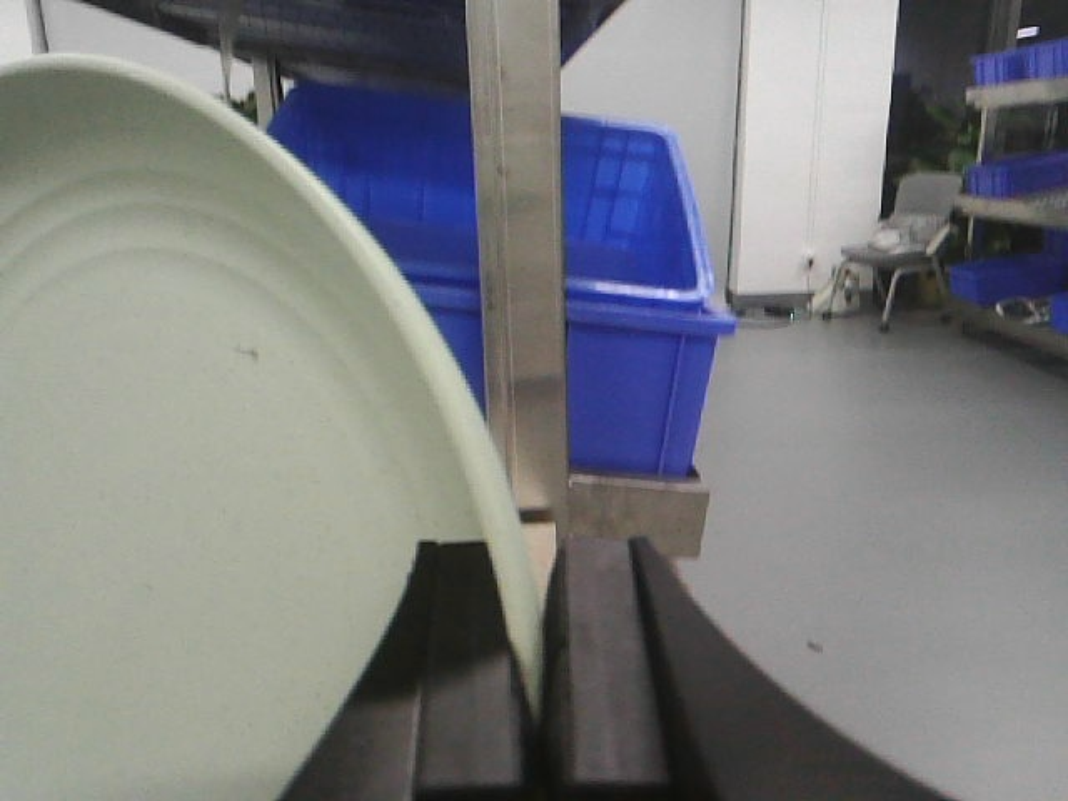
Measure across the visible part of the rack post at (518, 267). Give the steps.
Actual size ≈ 6.1 cm
Edges: (480, 269), (562, 265)
Size in pixels = √((562 − 480)² + (269 − 265)²) = 82 px
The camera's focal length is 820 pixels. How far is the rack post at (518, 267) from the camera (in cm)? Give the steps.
Depth = focal length × actual size ÷ size in pixels = 820 × 6.1 ÷ 82 = 61.0 cm
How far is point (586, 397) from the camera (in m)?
0.711
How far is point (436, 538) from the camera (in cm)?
12.9
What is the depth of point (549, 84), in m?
0.528
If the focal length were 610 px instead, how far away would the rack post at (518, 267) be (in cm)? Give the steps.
Depth = focal length × actual size ÷ size in pixels = 610 × 6.1 ÷ 82 = 45.4 cm
